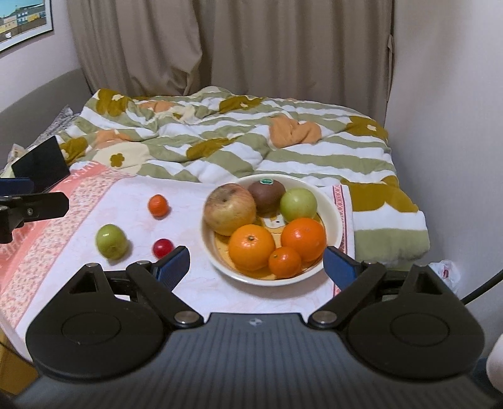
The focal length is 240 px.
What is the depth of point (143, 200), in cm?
40.6
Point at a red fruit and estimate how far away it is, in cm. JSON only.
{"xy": [163, 246], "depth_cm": 30.0}
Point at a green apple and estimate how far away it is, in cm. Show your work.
Pixel: (297, 203)
Edges: (279, 206), (316, 201)
Apparent span = √((316 - 279)² + (206 - 201)²) = 37 px
True span ≈ 5.3 cm
Depth = focal length · true span / apparent span = 240 · 5.3 / 37 = 34.4 cm
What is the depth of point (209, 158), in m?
0.733
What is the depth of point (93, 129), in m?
1.015
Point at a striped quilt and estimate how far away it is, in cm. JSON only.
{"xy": [212, 135], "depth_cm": 94.6}
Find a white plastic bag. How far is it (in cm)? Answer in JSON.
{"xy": [446, 270], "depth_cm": 49.4}
